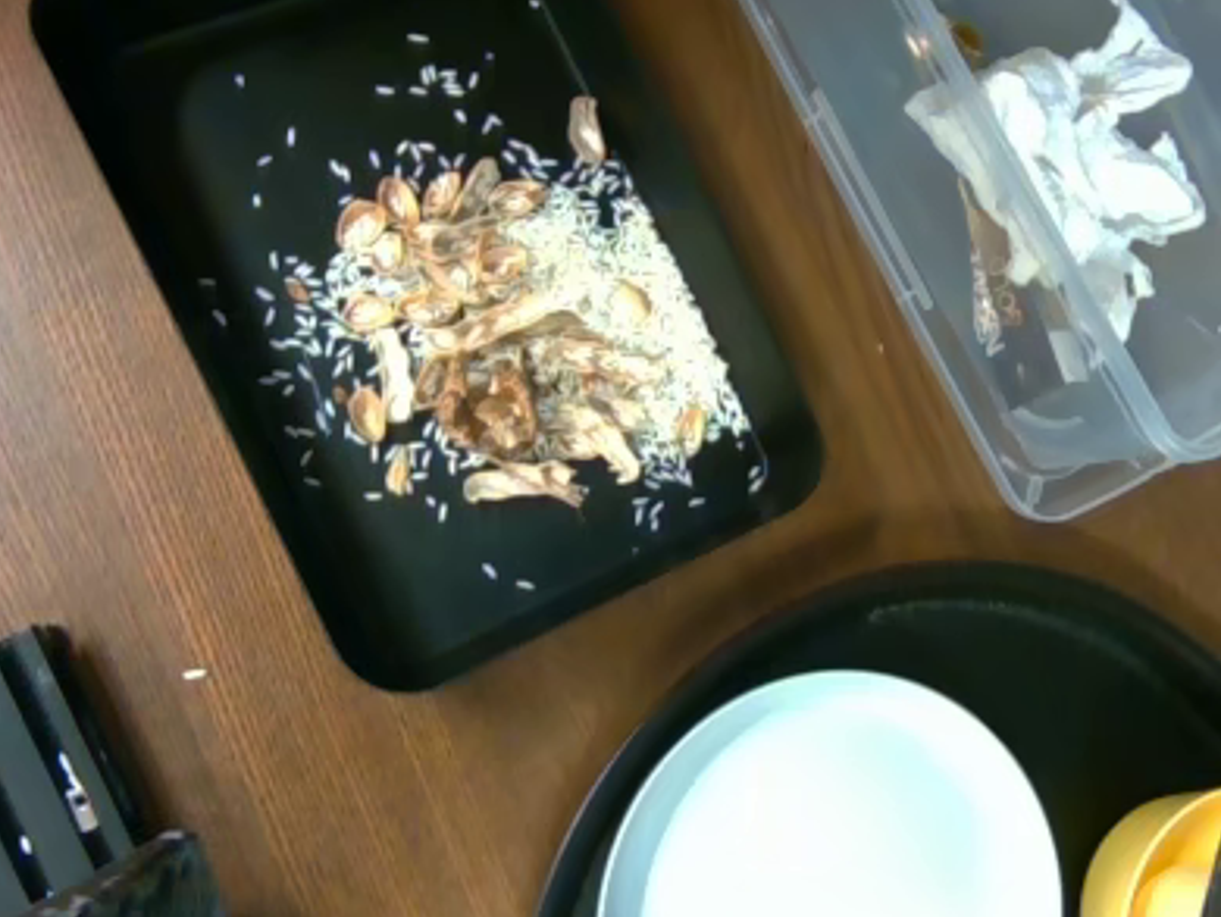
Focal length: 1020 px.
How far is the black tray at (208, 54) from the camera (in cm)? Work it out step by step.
True size ~ 20.0 cm
Opposite edges: (193, 350), (665, 118)
Size in the image = sqrt((665 - 193)**2 + (350 - 118)**2) = 526 px
Depth = focal length * true size / size in the image = 1020 * 20.0 / 526 = 38.8 cm
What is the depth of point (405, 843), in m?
0.364
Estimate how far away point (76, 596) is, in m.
0.345
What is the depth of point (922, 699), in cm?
40.4
